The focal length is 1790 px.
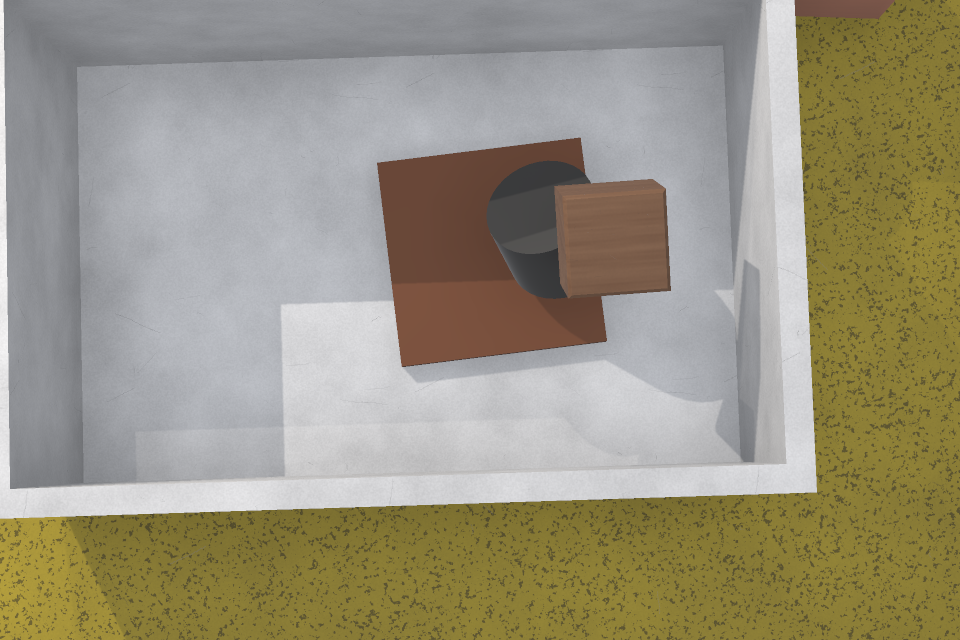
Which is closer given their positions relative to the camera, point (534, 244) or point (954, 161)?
point (534, 244)

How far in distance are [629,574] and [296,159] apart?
22.7 cm

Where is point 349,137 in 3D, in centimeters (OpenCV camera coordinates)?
(-5.6, -7.9, 76.9)

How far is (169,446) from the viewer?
0.76 m

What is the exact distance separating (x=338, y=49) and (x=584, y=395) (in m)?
0.18

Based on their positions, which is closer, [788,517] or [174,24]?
[174,24]

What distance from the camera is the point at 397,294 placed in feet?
2.48

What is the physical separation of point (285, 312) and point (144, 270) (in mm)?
63

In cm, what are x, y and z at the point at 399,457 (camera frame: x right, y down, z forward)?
(-3.4, 5.8, 75.9)

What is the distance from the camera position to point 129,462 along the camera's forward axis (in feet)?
2.49

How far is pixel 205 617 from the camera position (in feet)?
2.49

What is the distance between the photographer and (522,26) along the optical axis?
0.72 metres

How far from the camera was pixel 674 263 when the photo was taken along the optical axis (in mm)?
765

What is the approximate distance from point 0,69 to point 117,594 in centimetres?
23.4

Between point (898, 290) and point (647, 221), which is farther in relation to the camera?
point (898, 290)

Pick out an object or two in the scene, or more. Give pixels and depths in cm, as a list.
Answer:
- cube [612, 238]: 66.6 cm

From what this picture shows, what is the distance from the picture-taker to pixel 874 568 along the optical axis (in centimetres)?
75.8

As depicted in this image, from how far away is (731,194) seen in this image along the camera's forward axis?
76.0 cm
